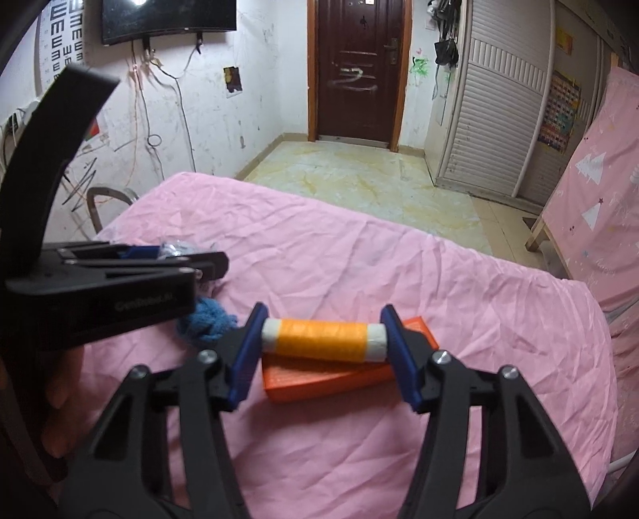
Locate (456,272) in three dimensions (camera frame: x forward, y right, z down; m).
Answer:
(0.173, 0.104, 0.016)

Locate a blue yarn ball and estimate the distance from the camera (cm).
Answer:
(206, 321), 11.3 cm

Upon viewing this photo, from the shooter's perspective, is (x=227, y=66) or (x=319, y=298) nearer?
(x=319, y=298)

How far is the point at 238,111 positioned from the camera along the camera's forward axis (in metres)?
1.46

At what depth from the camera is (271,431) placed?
9.8 centimetres

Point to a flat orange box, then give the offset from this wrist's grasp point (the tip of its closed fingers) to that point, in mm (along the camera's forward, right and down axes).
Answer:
[340,377], offset (-27, 6, 22)

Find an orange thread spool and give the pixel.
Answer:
(324,339)

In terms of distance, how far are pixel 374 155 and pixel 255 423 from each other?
7.486 feet

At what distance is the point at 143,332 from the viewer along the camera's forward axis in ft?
0.42

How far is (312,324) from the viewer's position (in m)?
0.11

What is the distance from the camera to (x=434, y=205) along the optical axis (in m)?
1.56

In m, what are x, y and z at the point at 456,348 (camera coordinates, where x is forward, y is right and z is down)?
(0.130, 0.084, 0.061)

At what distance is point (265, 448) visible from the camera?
0.09 meters

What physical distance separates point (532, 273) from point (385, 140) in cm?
234.7

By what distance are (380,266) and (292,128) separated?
247.2 cm

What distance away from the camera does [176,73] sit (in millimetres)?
792

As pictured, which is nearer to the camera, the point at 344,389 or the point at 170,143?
the point at 344,389

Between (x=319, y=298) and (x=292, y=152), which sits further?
(x=292, y=152)

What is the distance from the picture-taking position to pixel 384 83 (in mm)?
1794

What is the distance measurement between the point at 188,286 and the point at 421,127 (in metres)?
2.44
